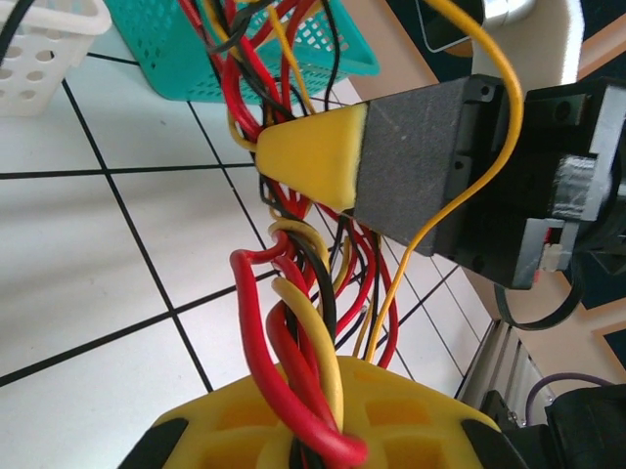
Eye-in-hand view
more distant: pixel 62,297 or pixel 185,313 - pixel 185,313
more distant: pixel 121,414 or pixel 524,243 - pixel 121,414
more distant: pixel 128,139 or pixel 604,361 - pixel 604,361
measured distance pixel 443,129 to pixel 604,361 - 66.8cm
spatial distance pixel 62,297 to pixel 185,313 - 6.7cm
